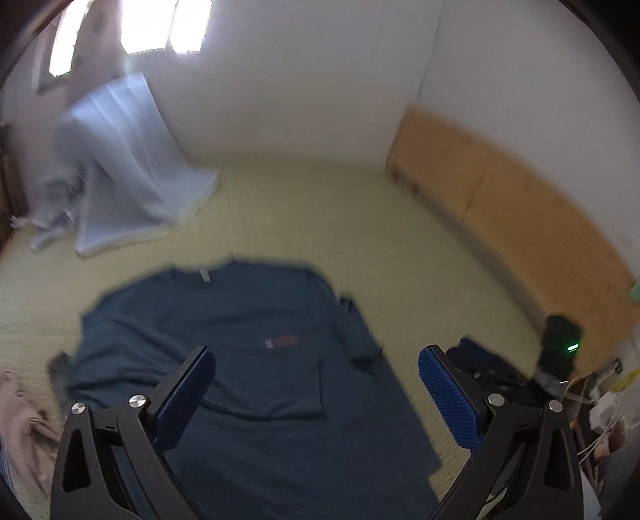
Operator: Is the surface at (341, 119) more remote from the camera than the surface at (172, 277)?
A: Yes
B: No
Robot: A
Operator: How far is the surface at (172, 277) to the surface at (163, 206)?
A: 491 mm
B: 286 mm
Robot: B
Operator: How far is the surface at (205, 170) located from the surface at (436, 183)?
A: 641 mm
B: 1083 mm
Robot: B
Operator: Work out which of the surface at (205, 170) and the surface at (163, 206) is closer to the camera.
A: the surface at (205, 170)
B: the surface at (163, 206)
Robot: B
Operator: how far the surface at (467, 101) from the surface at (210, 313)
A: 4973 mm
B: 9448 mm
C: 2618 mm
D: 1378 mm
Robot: D
